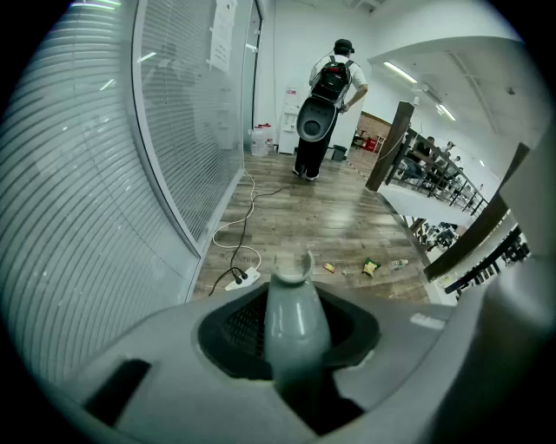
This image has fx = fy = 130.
does the point at [219, 157] sit further than 170 centimeters away from the lens
Return JSON.
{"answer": false}

Locate a packet and estimate the distance from the camera (centimeters). Return JSON.
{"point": [371, 267], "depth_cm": 85.1}

